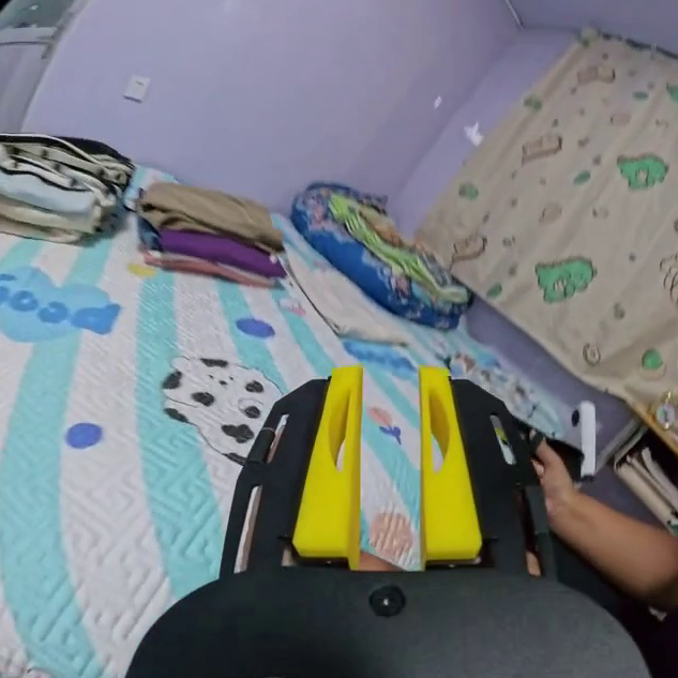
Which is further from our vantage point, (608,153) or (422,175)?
(422,175)

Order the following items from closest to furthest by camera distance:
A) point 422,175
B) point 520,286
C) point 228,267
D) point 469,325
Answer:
point 228,267, point 520,286, point 469,325, point 422,175

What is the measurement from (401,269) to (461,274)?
1.671 feet

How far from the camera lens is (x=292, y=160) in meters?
1.683

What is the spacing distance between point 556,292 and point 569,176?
64.7 centimetres

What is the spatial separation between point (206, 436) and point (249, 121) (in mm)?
1753

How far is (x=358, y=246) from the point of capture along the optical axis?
4.577ft

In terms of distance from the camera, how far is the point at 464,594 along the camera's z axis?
0.040 meters

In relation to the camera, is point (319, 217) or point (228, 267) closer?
point (228, 267)

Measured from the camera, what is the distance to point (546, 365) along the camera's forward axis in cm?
119.0

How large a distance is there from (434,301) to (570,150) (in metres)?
1.137

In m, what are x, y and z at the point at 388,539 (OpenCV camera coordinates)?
(0.056, 0.263, 0.337)

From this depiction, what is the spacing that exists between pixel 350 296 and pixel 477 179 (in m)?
1.182

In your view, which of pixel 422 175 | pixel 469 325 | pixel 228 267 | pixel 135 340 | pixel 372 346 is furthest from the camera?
pixel 422 175

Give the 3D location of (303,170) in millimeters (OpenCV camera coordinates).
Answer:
(-253, -1053, 1757)

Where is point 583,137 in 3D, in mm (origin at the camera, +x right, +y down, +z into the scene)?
(1207, -1122, 1036)

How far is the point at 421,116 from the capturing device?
177.5 cm

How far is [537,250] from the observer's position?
119.5 centimetres

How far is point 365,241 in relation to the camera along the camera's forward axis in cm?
142.1

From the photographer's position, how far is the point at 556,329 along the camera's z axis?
110.0 cm

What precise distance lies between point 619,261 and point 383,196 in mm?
1587

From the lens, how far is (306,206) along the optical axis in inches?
66.71
